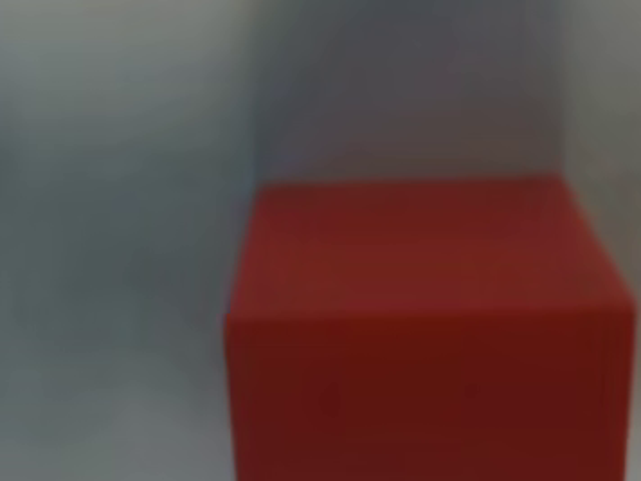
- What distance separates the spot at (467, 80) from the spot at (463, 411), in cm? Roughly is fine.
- 5 cm
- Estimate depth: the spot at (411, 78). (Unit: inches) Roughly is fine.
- 5 in
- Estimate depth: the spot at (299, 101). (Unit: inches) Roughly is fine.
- 5 in
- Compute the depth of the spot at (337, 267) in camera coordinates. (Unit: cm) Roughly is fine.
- 11 cm
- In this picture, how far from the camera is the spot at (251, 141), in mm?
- 134 mm
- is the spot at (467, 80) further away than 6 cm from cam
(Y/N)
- Y
